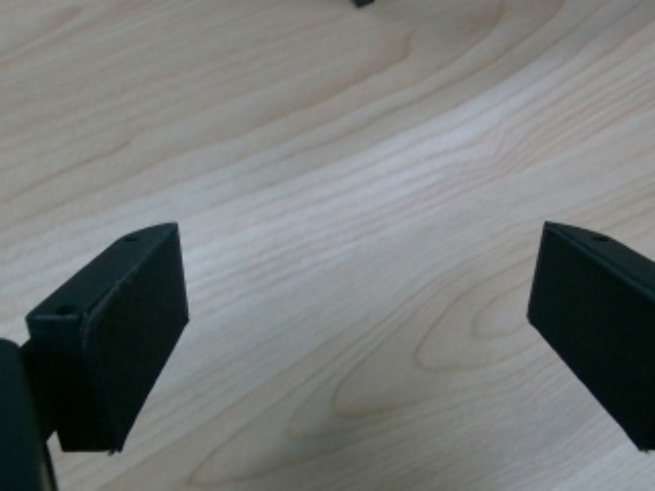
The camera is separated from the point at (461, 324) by 16 cm.
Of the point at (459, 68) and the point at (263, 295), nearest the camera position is the point at (263, 295).
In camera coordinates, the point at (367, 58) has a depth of 22 cm.
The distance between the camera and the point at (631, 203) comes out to 18 cm.
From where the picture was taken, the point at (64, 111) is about 20 cm away.
